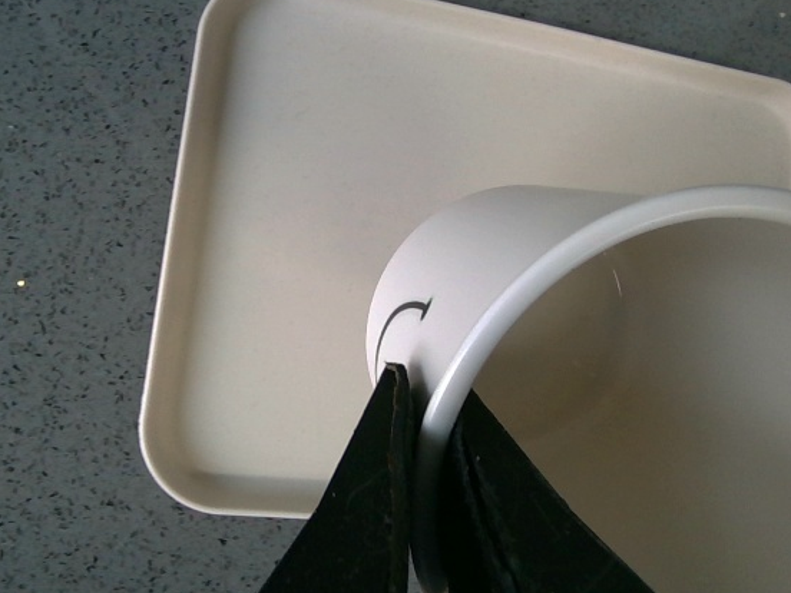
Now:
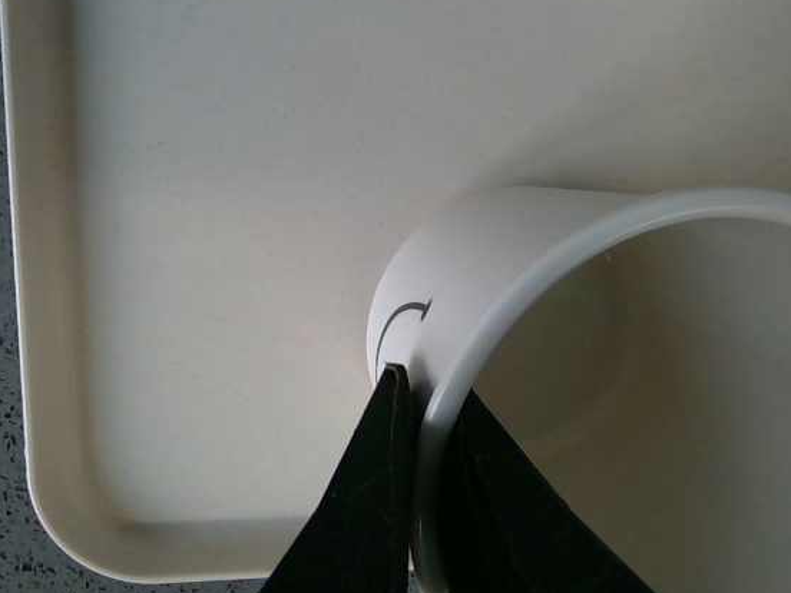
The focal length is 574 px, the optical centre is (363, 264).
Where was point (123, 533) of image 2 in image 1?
[194, 479]
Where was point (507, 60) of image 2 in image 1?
[495, 177]
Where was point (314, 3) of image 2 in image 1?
[377, 125]
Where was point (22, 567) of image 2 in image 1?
[106, 503]
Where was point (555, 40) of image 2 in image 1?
[525, 169]
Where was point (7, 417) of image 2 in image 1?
[120, 380]
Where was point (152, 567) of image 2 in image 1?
[215, 505]
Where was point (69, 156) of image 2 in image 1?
[204, 198]
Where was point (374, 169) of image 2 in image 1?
[405, 234]
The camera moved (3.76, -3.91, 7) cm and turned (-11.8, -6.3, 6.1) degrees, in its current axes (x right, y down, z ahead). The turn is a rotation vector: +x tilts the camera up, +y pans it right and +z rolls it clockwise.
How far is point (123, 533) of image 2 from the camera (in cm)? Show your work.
Same point in image 1: (194, 479)
Lens distortion: small
Corrected for the turn = (194, 479) rotated by (11.8, 6.3, -6.1) degrees = (284, 361)
Shift in y = 361 - 533 = -172 px
Pixels from centre = 361 - 264 = 97 px
Depth = (focal length * move down - pixels from centre * move ahead) / shift = (574 * (-3.91) - 97 * 7) / (-172) = (-2244.34 - 679) / (-172) = -2923.34 / (-172) = 17.0 cm
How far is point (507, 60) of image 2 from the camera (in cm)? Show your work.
Same point in image 1: (495, 177)
Lens distortion: small
Corrected for the turn = (495, 177) rotated by (11.8, 6.3, -6.1) degrees = (556, 27)
Shift in x = 556 - 507 = 49 px
Pixels from centre = 556 - 363 = 193 px
Depth = (focal length * move right - pixels from centre * move ahead) / shift = (574 * 3.76 - 193 * 7) / 49 = (2158.24 - 1351) / 49 = 807.24 / 49 = 16.5 cm
